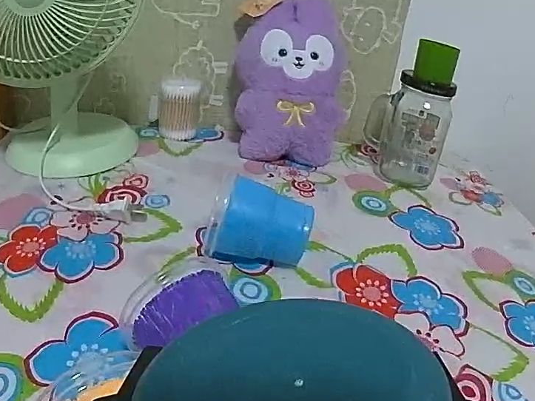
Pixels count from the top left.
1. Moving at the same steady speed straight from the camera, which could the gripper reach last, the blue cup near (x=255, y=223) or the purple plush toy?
the purple plush toy
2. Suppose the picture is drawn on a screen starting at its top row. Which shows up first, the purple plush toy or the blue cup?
the purple plush toy
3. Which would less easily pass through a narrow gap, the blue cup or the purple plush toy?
the purple plush toy
